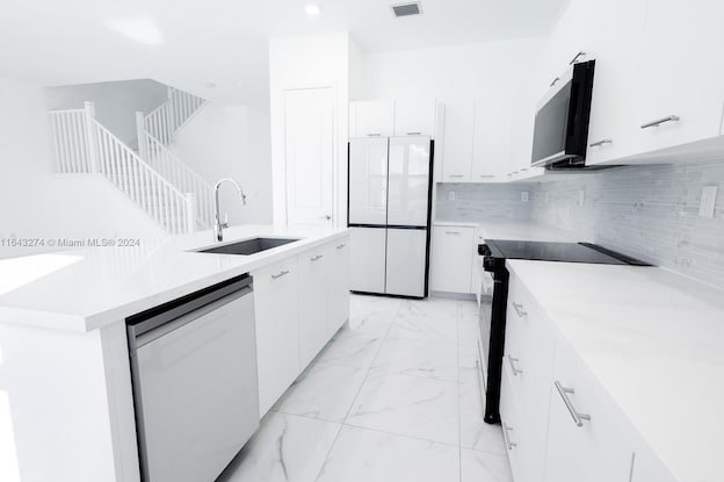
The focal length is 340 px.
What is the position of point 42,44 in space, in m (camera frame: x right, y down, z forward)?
(-3.64, -2.23, 3.86)

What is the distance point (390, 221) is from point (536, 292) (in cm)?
254

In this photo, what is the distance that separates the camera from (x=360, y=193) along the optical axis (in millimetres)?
3612

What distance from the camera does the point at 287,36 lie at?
11.7 feet

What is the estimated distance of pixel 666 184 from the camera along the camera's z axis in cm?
147

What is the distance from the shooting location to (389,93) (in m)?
4.01

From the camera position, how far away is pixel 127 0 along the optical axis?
2.90m

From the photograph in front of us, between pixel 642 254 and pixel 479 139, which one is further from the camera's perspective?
pixel 479 139

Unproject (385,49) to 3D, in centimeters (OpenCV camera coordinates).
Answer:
(27, -218, 385)

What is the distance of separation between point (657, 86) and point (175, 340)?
5.21 feet

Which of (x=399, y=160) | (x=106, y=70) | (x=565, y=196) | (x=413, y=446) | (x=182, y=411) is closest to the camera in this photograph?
(x=182, y=411)

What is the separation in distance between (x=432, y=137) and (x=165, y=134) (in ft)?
19.5

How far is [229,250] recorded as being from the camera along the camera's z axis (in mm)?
2035

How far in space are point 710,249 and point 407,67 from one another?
3.46 meters

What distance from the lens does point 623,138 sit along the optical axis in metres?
1.14

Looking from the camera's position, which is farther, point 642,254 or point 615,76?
point 642,254

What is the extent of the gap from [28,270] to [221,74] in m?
4.33

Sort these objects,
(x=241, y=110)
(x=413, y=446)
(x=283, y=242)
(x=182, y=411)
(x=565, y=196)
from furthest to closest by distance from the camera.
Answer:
(x=241, y=110) > (x=565, y=196) > (x=283, y=242) > (x=413, y=446) > (x=182, y=411)

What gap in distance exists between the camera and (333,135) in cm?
366

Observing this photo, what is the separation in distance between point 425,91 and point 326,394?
339 cm

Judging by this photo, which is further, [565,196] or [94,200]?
[94,200]

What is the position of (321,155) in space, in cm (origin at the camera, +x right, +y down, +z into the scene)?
(-44, -94, 371)

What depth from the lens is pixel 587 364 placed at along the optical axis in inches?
24.4
